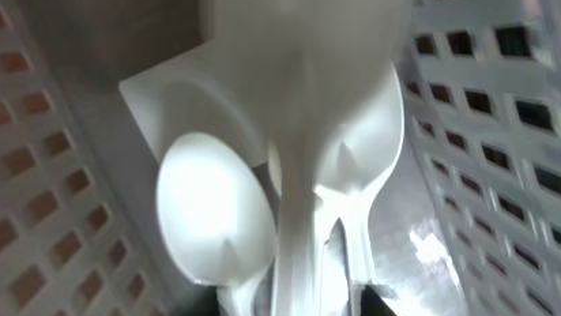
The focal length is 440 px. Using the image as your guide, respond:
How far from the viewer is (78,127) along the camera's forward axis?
0.15 metres

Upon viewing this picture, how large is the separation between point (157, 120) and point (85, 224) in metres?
0.04

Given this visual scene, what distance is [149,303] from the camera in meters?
0.15

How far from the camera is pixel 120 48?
146 millimetres

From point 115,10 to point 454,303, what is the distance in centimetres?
16.2

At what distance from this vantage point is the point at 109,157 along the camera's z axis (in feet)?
0.51

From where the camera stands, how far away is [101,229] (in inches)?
5.51

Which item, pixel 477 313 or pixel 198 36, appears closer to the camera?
pixel 198 36

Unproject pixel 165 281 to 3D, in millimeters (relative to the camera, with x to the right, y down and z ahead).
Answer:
(-44, 47, 168)

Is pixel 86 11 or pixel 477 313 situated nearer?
pixel 86 11

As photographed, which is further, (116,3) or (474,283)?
(474,283)

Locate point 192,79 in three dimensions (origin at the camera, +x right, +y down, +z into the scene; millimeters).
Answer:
(-29, -26, 145)

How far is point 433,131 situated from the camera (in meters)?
0.14

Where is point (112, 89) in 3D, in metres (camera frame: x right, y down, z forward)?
(-0.057, -0.023, 0.150)

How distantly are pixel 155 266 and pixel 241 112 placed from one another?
70 millimetres

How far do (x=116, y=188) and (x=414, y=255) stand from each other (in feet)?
0.37

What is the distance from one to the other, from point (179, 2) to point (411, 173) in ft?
0.32

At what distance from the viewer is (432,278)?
0.17 meters

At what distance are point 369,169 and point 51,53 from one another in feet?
0.36

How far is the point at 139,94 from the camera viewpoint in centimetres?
15.0

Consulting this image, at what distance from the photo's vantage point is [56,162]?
13.0 cm
